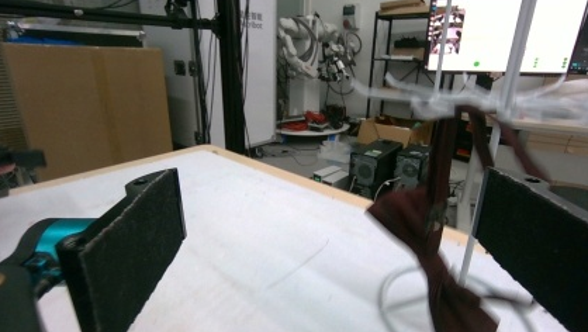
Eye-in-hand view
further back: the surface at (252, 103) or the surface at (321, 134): The surface at (321, 134)
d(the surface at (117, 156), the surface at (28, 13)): 3 feet
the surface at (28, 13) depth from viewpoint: 3 feet
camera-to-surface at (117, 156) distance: 6 feet
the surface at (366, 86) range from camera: 11 feet
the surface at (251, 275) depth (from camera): 1 foot
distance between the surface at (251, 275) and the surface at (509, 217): 1 foot
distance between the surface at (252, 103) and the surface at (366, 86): 5 feet
